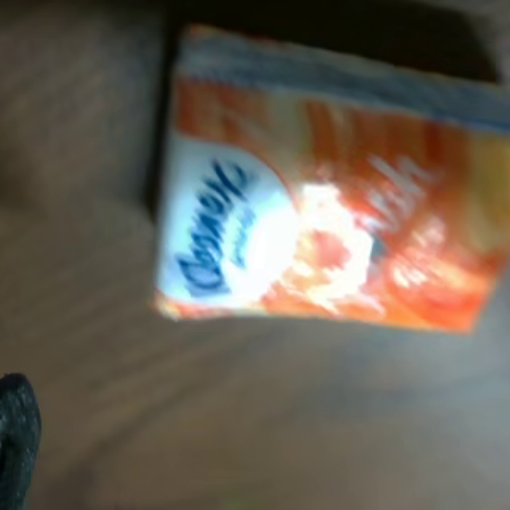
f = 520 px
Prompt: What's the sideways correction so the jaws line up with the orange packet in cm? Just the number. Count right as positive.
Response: 1.4

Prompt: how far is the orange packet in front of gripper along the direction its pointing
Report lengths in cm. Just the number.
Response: 1.6

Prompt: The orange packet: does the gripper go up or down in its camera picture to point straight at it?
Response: up

